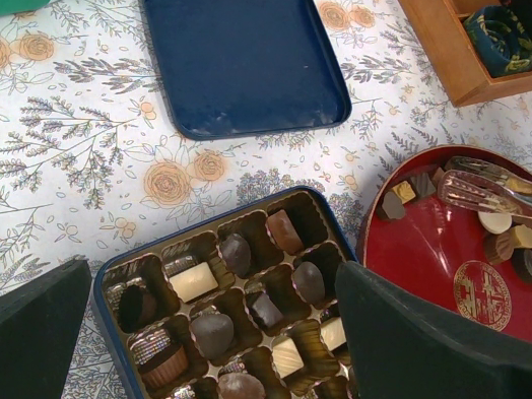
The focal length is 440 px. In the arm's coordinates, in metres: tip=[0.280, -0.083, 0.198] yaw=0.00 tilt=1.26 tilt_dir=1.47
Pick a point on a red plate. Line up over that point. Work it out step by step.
Red plate: at (421, 249)
Spot straight below the gripper: (148, 321)
Offset right in the image ≈ 0.261 m
Offset up in the image ≈ 0.082 m
Image right, in the arm's axes = (cos(yaw), sin(yaw)) = (cos(0.00), sin(0.00)) = (1.000, 0.000)
Image up, in the arm's axes = (-sin(yaw), cos(yaw)) = (0.000, 1.000)
Move = offset right × image right + offset up × image up = 0.261 × (1.000, 0.000) + 0.082 × (0.000, 1.000) = (0.261, 0.082) m
New position = tip + move = (0.280, -0.083) + (0.261, 0.082) = (0.541, -0.001) m
Distance to move = √(0.261² + 0.082²) = 0.274 m
Lined up to begin with (within 0.02 m)? 0.274 ≥ 0.02, so no
